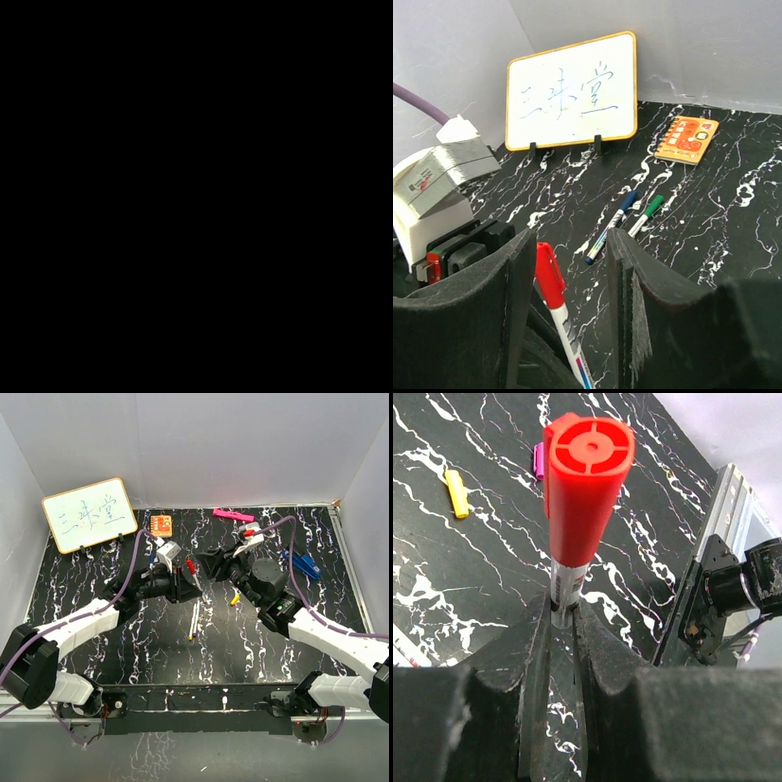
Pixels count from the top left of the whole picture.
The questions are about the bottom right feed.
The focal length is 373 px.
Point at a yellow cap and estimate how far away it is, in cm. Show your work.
Position in the image: (456, 492)
Opposite edges: (451, 469), (464, 516)
Size in pixels = sqrt((464 - 451)^2 + (516 - 469)^2) = 49 px
Real size ≈ 4.4 cm
Depth = focal length * real size / size in pixels = 373 * 4.4 / 49 = 33.5 cm
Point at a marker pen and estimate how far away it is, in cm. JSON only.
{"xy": [565, 585], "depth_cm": 11.5}
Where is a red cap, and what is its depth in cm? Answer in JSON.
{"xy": [587, 489], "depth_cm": 6.0}
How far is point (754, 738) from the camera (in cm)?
3.0
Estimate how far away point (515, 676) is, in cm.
7.2
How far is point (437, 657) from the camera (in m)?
0.28
